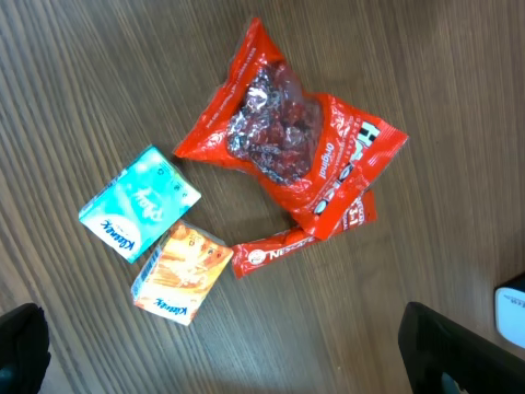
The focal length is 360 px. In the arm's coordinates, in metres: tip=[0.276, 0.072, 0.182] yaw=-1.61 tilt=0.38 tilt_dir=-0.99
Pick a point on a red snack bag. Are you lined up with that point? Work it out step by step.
Red snack bag: pixel (284, 135)
Where the gripper would land: (149, 191)
Gap right in the picture ≈ 0.097 m
Gap up in the picture ≈ 0.039 m
Picture right, in the arm's axes = (cos(yaw), sin(yaw)) = (cos(-1.61), sin(-1.61)) = (-0.039, -0.999)
Picture up, in the arm's axes = (-sin(yaw), cos(yaw)) = (0.999, -0.039)
Move = gap right * picture right + gap up * picture up = 0.097 * (-0.039, -0.999) + 0.039 * (0.999, -0.039) = (0.035, -0.098) m
Goal = tip + move = (0.276, 0.072) + (0.035, -0.098) = (0.311, -0.026) m
Length of the move = sqrt(0.035^2 + (-0.098)^2) = 0.104 m
Lined up (within 0.02 m)? 0.104 >= 0.02, so no
